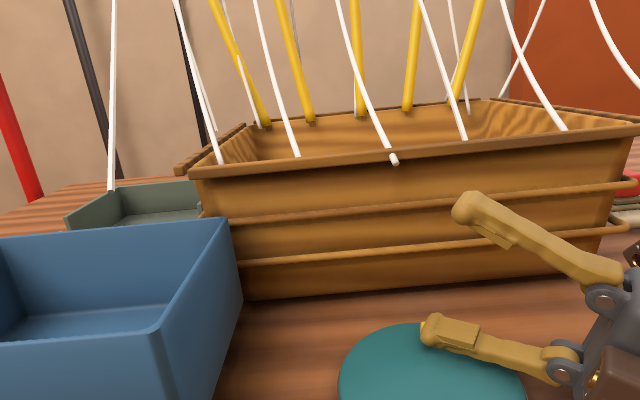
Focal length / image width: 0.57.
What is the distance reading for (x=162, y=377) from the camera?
0.19m

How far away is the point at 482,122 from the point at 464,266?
1.160 ft

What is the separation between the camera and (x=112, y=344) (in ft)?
0.61

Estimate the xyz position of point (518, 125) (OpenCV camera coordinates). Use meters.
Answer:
(0.284, -0.106, 0.528)

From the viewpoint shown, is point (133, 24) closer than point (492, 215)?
No

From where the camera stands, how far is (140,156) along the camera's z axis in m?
2.06

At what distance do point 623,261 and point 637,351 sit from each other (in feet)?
0.91

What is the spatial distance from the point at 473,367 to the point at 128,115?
2141 millimetres

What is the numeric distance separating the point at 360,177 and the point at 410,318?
0.475 feet

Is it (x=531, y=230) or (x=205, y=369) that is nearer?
(x=531, y=230)

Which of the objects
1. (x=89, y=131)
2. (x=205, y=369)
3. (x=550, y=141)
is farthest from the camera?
(x=89, y=131)

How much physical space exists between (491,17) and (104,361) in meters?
2.16

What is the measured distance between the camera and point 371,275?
1.242 ft

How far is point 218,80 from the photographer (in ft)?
6.34

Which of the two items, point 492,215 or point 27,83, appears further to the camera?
point 27,83

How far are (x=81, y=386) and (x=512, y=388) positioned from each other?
10.45 inches

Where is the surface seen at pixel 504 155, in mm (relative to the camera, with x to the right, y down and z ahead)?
(164, -40, 329)

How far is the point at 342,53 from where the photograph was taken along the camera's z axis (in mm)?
1892

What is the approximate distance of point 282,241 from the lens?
36.1cm

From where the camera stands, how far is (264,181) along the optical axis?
13.23 inches

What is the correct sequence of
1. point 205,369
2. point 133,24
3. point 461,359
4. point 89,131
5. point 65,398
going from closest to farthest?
point 65,398 < point 205,369 < point 461,359 < point 133,24 < point 89,131

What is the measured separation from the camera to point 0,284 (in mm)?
339

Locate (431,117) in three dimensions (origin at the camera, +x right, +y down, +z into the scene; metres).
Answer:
(0.194, -0.143, 0.642)
